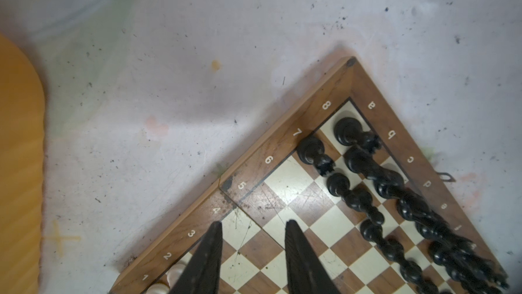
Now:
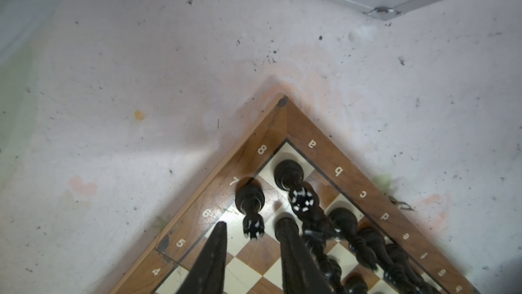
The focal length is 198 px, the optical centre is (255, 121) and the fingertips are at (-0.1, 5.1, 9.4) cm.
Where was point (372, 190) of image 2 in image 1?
[419, 157]
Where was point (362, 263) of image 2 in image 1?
[409, 218]
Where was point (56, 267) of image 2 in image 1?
[122, 200]
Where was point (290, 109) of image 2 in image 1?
[357, 69]
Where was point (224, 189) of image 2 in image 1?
[288, 139]
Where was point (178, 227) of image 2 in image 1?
[241, 169]
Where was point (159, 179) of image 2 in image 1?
[224, 127]
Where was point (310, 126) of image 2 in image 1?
[371, 88]
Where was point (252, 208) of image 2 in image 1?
[316, 154]
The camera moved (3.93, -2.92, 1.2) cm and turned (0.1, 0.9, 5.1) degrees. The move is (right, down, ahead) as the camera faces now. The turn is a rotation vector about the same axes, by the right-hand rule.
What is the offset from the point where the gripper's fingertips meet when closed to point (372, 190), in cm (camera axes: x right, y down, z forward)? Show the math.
In image 1: (419, 157)
Lens distortion: small
Corrected for the turn = (419, 157) rotated by (-0.1, -0.9, -5.1) degrees = (416, 142)
Parallax in y = 142 − 190 = -48 px
Pixels from centre = 142 − 121 = 21 px
Depth = (focal length × move down − pixels from centre × move ahead) / parallax = (198 × (-2.92) − 21 × 1.2) / (-48) = (-578.16 − 25.2) / (-48) = -603.36 / (-48) = 12.6 cm
Right of the camera ≈ 7.5 cm
Down from the camera ≈ 4.2 cm
From the fingertips = (right, down, depth) − fingertips = (7.5, 4.2, 12.6) − (-0.1, 5.1, 9.4) = (7.6, -0.9, 3.2) cm
Between the fingers? no
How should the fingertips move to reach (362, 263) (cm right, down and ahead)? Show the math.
In image 1: (409, 218)
Lens distortion: small
Corrected for the turn = (409, 218) rotated by (-0.1, -0.9, -5.1) degrees = (412, 203)
Parallax in y = 203 − 263 = -60 px
Pixels from centre = 203 − 121 = 82 px
Depth = (focal length × move down − pixels from centre × move ahead) / parallax = (198 × (-2.92) − 82 × 1.2) / (-60) = (-578.16 − 98.4) / (-60) = -676.56 / (-60) = 11.3 cm
Right of the camera ≈ 6.2 cm
Down from the camera ≈ 7.6 cm
From the fingertips = (right, down, depth) − fingertips = (6.2, 7.6, 11.3) − (-0.1, 5.1, 9.4) = (6.3, 2.5, 1.9) cm
Between the fingers? no
